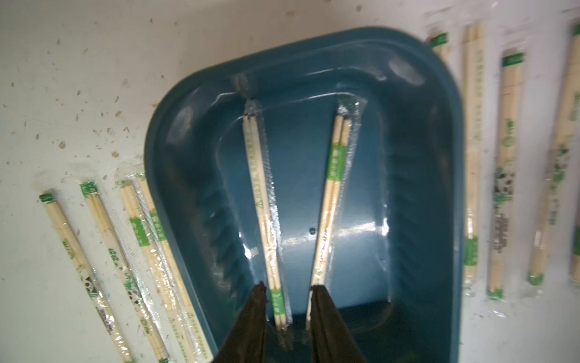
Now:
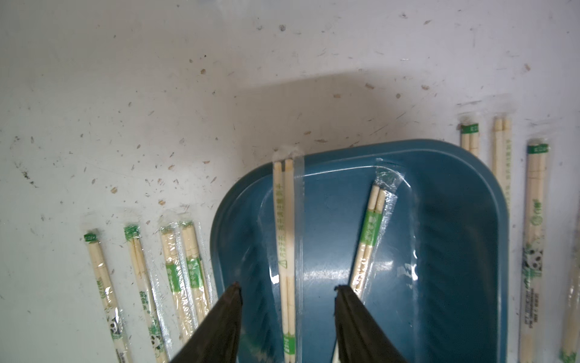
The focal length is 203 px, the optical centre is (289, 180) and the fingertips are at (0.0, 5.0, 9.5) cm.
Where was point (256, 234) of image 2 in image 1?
[215, 178]
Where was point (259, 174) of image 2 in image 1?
[194, 81]
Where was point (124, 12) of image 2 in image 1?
out of view
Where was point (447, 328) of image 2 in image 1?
[415, 256]
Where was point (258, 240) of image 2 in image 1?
[219, 185]
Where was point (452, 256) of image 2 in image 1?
[417, 180]
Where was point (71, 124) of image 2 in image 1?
out of view
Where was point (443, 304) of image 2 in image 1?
[413, 236]
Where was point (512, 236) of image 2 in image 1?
[484, 162]
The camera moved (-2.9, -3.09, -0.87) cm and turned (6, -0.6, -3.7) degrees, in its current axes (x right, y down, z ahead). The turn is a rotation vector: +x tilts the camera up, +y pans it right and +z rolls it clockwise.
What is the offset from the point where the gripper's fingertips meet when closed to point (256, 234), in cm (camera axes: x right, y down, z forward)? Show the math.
Same point in image 1: (215, 178)
Lens distortion: small, but non-square pixels can throw off triangulation
Estimated depth ≈ 17.2 cm
Right of the camera ≈ -2.9 cm
Down from the camera ≈ 4.3 cm
From the fingertips = (right, down, depth) - fingertips = (-2.9, 4.3, 17.2) - (0.0, 5.0, 9.5) = (-2.9, -0.7, 7.7) cm
Is that point where the fingertips would close? no
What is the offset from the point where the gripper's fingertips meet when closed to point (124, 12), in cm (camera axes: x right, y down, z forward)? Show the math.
Same point in image 1: out of view, so can't triangulate
Estimated depth ≈ 16.0 cm
Right of the camera ≈ -13.1 cm
Down from the camera ≈ -12.5 cm
From the fingertips = (right, down, depth) - fingertips = (-13.1, -12.5, 16.0) - (0.0, 5.0, 9.5) = (-13.1, -17.5, 6.5) cm
Is that point where the fingertips would close? no
